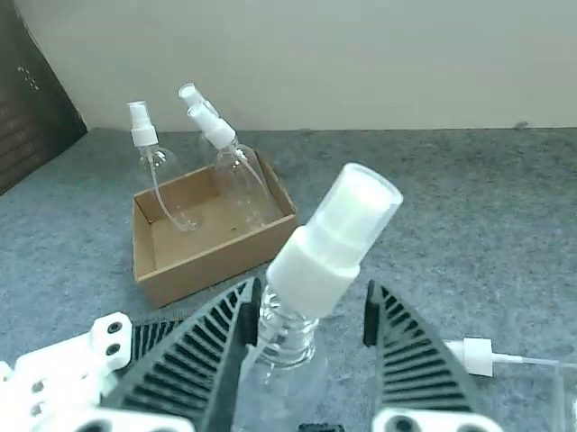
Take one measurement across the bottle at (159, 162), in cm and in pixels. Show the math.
Actual span ≈ 14.0 cm
Edge pixels: (136, 102), (186, 230)
Span in pixels = sqrt((186 - 136)^2 + (230 - 102)^2) = 137 px
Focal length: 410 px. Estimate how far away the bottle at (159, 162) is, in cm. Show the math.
Depth = focal length * actual span / span in pixels = 410 * 14.0 / 137 = 41.9 cm
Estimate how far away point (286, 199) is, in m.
0.375
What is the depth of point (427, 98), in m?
0.478
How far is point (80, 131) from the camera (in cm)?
75.2
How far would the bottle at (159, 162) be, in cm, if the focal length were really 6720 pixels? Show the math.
Depth = focal length * actual span / span in pixels = 6720 * 14.0 / 137 = 686.7 cm
